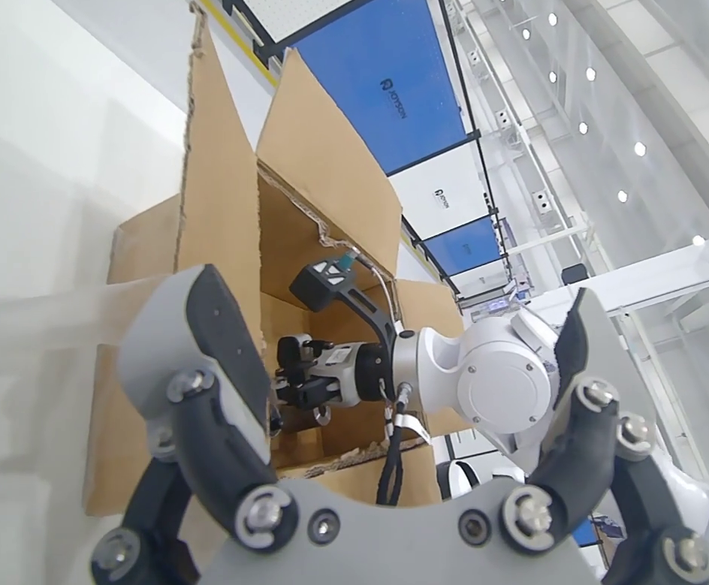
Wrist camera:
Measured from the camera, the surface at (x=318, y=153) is 1.2 ft away.
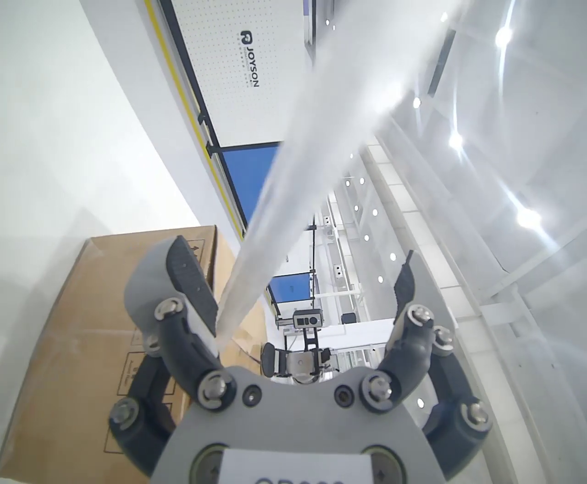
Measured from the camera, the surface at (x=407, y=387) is 0.2 ft away.
